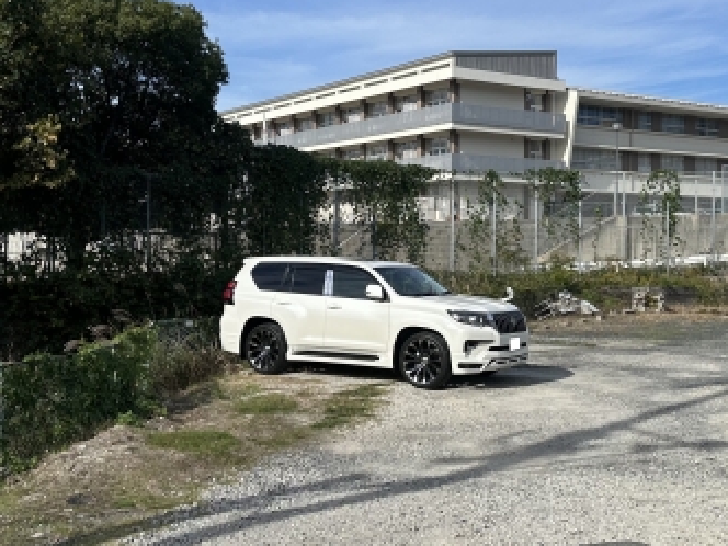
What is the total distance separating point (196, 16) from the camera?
93.0 ft

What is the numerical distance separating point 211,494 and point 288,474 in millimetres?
888

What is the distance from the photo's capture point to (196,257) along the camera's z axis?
19799 mm

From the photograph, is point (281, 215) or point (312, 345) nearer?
point (312, 345)

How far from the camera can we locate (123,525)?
7613 mm

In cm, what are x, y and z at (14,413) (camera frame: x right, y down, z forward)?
(-313, 125, 971)

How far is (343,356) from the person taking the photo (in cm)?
1483

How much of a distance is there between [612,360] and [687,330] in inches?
270

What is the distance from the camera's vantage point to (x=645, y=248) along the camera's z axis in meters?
34.7

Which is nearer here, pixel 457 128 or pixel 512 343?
pixel 512 343

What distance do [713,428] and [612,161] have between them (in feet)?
182

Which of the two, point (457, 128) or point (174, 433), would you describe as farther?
point (457, 128)

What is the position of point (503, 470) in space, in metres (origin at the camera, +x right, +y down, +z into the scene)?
(1.23, 1.73, 9.35)

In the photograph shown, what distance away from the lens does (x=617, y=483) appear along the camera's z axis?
8808 millimetres

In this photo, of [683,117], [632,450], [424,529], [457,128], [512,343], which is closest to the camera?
[424,529]

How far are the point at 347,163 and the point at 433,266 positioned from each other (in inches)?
163

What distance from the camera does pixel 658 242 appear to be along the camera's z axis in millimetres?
34743

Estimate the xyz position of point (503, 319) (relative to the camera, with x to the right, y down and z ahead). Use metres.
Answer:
(1.88, 0.62, 14.34)

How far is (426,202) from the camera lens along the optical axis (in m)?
27.0

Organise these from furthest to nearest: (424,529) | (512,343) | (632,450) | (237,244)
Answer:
1. (237,244)
2. (512,343)
3. (632,450)
4. (424,529)

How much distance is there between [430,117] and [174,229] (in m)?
41.2

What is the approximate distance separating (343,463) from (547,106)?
186 feet

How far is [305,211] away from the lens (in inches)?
892
